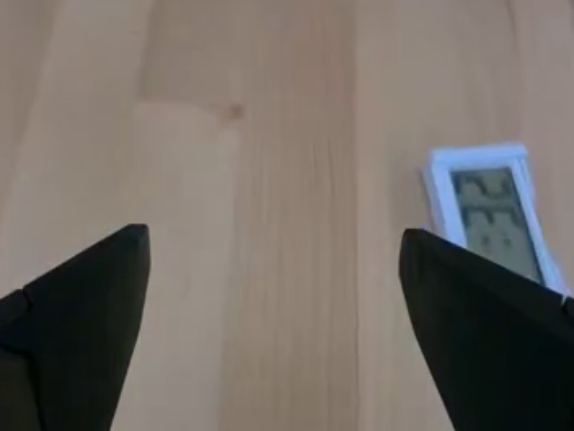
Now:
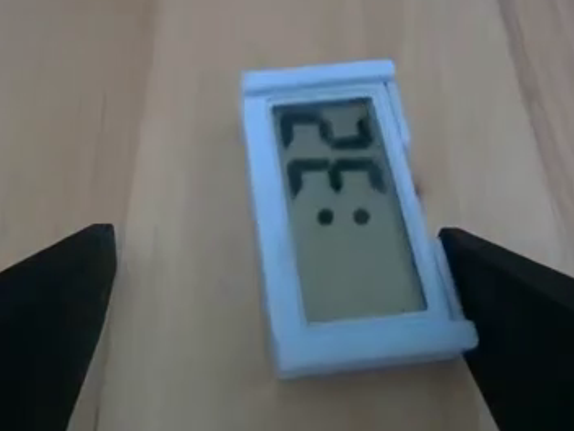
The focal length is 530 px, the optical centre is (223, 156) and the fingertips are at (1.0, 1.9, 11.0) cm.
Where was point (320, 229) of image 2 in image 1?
[484, 248]
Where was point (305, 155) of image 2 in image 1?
[472, 203]
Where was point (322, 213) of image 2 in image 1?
[484, 238]
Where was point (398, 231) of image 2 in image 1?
[530, 251]
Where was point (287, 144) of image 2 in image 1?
[460, 195]
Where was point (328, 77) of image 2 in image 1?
[484, 155]
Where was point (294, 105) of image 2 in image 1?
[463, 171]
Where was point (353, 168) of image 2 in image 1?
[500, 212]
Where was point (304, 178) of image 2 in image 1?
[472, 217]
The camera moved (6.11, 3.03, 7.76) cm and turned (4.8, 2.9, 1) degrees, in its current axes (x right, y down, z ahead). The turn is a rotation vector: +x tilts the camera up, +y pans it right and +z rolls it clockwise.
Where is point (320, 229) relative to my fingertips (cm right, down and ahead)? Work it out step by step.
In image 1: (484, 248)
Lens distortion: small
Without the rotation = (484, 248) rotated by (-4.8, -2.9, -1) degrees = (458, 287)
Shift in x = 458 - 320 = 138 px
Pixels from centre = 458 - 223 = 235 px
Depth = (focal length × move right - pixels from centre × move ahead) / shift = (530 × 6.11 - 235 × 7.76) / 138 = (3238.3 - 1823.6) / 138 = 1414.7 / 138 = 10.3 cm
Right of the camera = (x - centre x) × depth / focal length = (320 - 223) × 10.3 / 530 = 1.9 cm
Down from the camera = (y - centre y) × depth / focal length = (229 - 156) × 10.3 / 530 = 1.4 cm
From the fingertips = (right, down, depth) - fingertips = (1.9, 1.4, 10.3) - (1.0, 1.9, 11.0) = (0.9, -0.5, -0.7) cm
Between the fingers? yes
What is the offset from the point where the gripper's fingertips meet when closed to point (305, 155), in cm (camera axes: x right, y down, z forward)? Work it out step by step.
In image 1: (472, 203)
Lens distortion: small
Without the rotation = (472, 203) rotated by (-4.8, -2.9, -1) degrees = (444, 243)
Shift in x = 444 - 305 = 139 px
Pixels from centre = 444 - 223 = 221 px
Depth = (focal length × move right - pixels from centre × move ahead) / shift = (530 × 6.11 - 221 × 7.76) / 139 = (3238.3 - 1714.96) / 139 = 1523.34 / 139 = 11.0 cm
Right of the camera = (x - centre x) × depth / focal length = (305 - 223) × 11.0 / 530 = 1.7 cm
Down from the camera = (y - centre y) × depth / focal length = (155 - 156) × 11.0 / 530 = 0.0 cm
From the fingertips = (right, down, depth) - fingertips = (1.7, 0.0, 11.0) - (1.0, 1.9, 11.0) = (0.7, -1.9, 0.0) cm
Between the fingers? maybe
